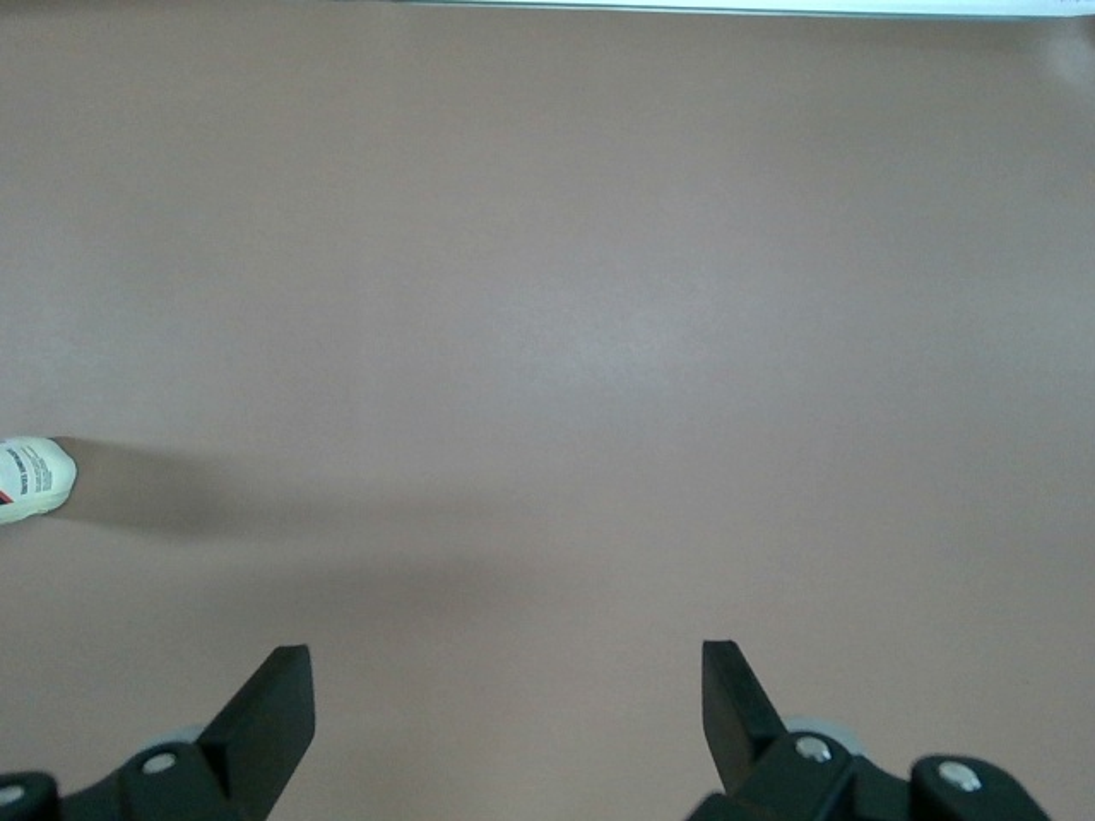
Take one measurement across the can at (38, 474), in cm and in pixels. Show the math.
Actual size ≈ 6.8 cm
Edge pixels: (38, 437), (38, 515)
Apparent size = 515 - 437 = 78 px
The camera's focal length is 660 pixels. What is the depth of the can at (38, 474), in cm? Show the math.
Distance = focal length · actual size / apparent size = 660 · 6.8 / 78 = 57.5 cm
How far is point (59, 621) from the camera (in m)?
0.607
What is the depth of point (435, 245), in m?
0.620
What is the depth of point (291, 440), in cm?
61.6
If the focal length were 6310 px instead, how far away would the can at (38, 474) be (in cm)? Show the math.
Distance = focal length · actual size / apparent size = 6310 · 6.8 / 78 = 550.1 cm
